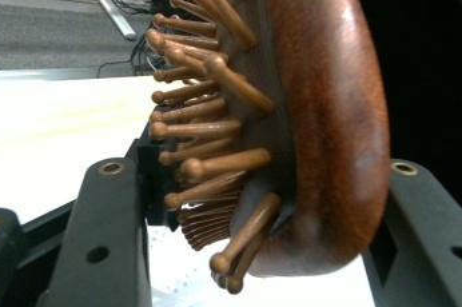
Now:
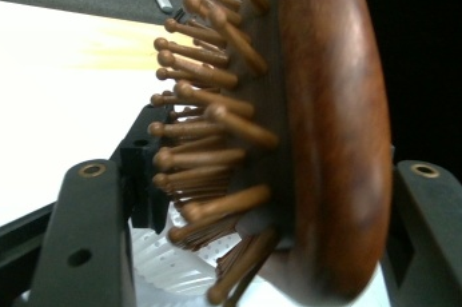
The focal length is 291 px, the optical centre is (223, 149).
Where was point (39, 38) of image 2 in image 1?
[13, 112]
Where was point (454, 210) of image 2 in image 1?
on the gripper
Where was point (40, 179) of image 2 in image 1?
hidden
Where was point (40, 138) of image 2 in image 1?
[26, 206]
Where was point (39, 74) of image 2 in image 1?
[18, 148]
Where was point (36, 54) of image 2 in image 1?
[12, 128]
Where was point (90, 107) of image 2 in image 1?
[65, 170]
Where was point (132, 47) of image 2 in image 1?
[97, 104]
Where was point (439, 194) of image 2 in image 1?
on the gripper
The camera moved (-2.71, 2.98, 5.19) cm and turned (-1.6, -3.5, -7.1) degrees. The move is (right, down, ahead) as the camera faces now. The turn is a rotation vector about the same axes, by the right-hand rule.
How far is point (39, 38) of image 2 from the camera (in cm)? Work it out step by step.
Match in image 1: (13, 112)
Lens distortion: small
With the camera's turn undone = (13, 112) rotated by (1.6, 3.5, 7.1) degrees = (44, 82)
Shift in y = 82 − 38 = 44 px
Pixels from centre = 82 − 149 = -67 px
Depth = (focal length × move down − pixels from centre × move ahead) ÷ shift = (291 × 2.98 − (-67) × 5.19) ÷ 44 = (867.18 − (-347.73)) ÷ 44 = 1214.91 ÷ 44 = 27.6 cm
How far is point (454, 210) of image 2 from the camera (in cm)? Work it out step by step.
Match in image 1: it moves with the camera, so can't triangulate
Depth ≈ 6.5 cm
